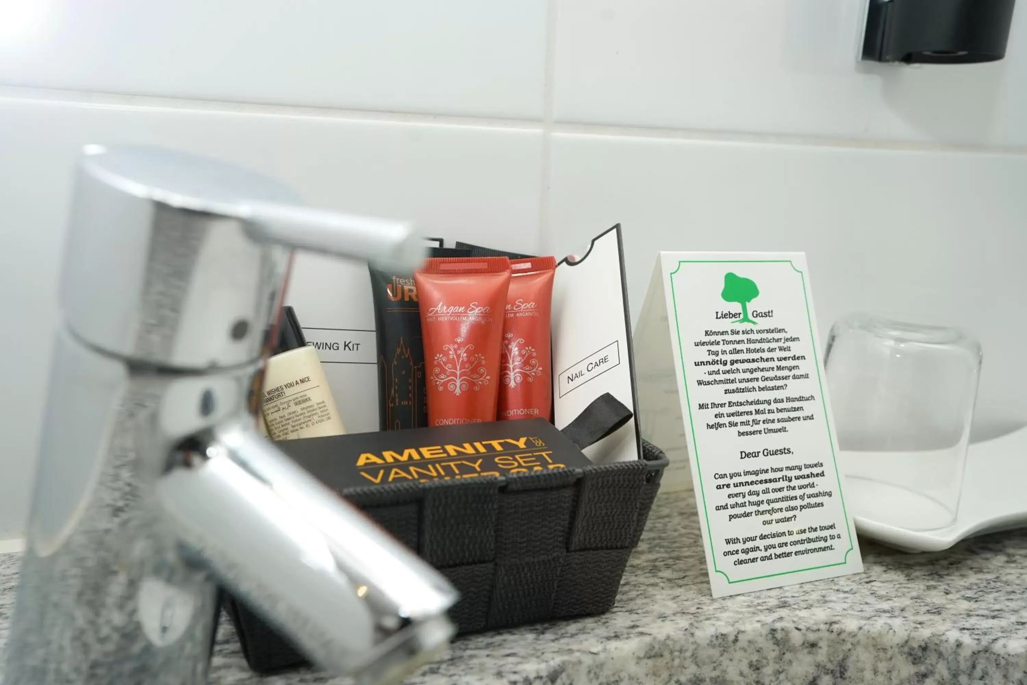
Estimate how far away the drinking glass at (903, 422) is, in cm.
55.7
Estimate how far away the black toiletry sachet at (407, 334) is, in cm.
45.2
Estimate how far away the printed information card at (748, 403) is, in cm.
45.3
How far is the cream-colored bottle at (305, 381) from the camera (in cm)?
42.0
